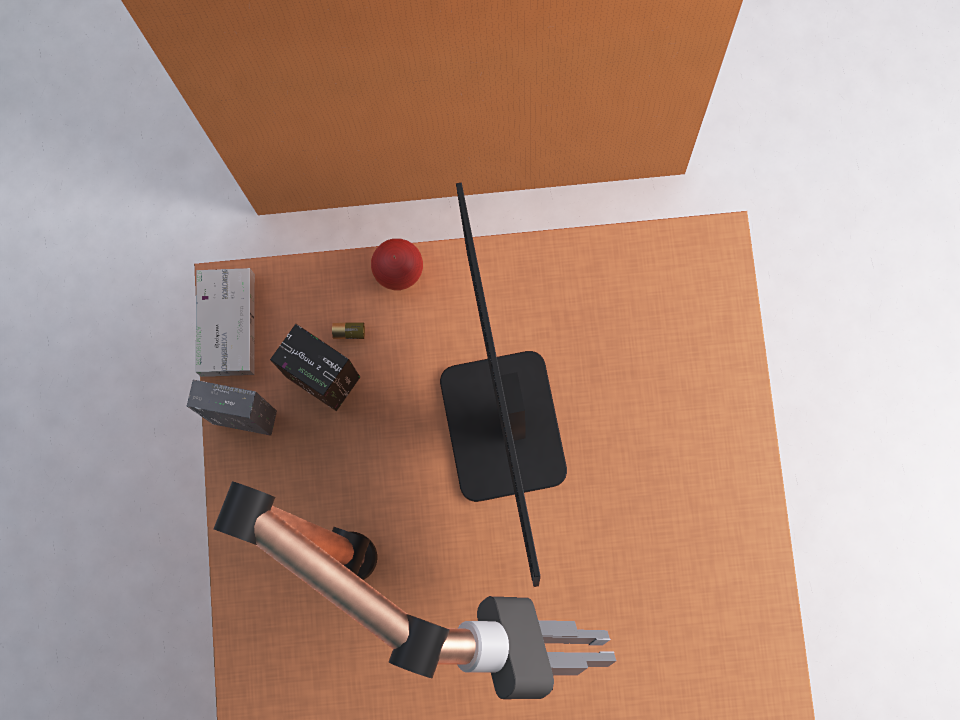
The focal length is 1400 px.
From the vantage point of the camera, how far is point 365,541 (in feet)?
6.740

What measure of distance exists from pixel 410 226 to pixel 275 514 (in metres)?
1.347

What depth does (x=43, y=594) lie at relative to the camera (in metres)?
2.865

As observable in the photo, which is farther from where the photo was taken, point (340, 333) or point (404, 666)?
point (340, 333)

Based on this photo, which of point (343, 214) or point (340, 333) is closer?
point (340, 333)

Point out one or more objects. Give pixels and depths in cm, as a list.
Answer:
- box (315, 367): 208.3 cm

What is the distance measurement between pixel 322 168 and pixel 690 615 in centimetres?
117.6

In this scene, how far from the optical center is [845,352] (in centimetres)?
290.8

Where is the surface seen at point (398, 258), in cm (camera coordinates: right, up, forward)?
(-12.8, 15.9, 218.4)

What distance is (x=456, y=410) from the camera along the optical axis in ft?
7.221

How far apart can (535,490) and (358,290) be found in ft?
1.415

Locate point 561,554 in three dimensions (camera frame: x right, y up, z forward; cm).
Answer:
(12.6, -30.1, 216.1)

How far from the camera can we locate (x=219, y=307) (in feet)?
7.274

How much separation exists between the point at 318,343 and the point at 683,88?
87.8 centimetres

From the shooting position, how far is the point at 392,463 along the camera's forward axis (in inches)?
86.53

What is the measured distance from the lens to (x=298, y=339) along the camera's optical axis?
209.2 cm

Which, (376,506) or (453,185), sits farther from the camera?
(453,185)

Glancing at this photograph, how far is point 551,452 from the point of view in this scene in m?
2.183
